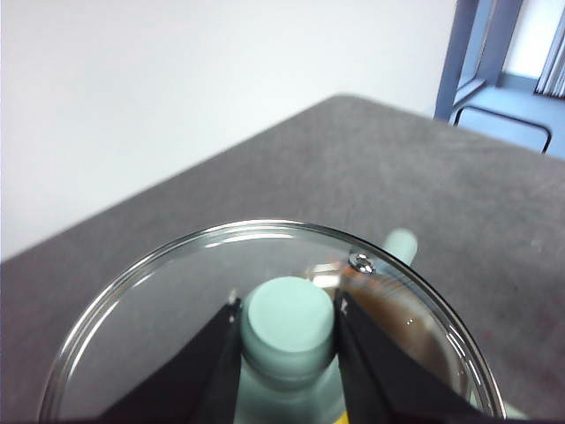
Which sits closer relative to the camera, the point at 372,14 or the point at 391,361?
the point at 391,361

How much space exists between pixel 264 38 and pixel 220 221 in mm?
363

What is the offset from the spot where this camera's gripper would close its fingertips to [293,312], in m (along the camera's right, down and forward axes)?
(0.000, -0.001, -0.008)

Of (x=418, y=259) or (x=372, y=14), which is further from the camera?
(x=372, y=14)

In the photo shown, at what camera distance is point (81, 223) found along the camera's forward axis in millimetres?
603

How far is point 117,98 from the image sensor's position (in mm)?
578

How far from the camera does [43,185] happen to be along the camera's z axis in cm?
54.9

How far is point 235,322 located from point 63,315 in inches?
17.79

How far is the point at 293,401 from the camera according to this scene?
0.12 metres

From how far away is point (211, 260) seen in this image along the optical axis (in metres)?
0.18

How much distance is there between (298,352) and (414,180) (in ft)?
2.04

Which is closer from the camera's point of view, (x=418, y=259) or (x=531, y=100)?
(x=418, y=259)

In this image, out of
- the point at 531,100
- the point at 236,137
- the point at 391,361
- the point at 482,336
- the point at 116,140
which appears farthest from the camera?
the point at 531,100

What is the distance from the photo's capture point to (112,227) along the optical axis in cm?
59.4

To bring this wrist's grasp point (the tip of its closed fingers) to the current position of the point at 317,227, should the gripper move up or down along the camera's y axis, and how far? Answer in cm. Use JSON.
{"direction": "up", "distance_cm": 2.2}

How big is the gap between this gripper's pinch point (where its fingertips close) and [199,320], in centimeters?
5.6

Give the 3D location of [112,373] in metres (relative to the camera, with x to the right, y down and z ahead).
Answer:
(-0.065, 0.059, 0.148)

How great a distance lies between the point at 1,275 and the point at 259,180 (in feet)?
1.27

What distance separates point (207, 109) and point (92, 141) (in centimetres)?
20.5

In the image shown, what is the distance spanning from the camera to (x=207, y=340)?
0.304ft

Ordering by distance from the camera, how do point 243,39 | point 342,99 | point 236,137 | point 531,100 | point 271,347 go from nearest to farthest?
point 271,347
point 243,39
point 236,137
point 342,99
point 531,100

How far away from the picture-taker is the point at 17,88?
480mm

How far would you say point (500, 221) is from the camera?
0.60m

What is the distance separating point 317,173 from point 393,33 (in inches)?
22.74

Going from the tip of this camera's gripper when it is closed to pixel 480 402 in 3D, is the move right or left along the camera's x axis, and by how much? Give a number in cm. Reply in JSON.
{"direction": "right", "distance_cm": 6.8}

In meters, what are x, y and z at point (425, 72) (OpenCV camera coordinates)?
(0.440, -0.449, 1.297)

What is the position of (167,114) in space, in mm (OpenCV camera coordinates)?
(-196, -158, 648)
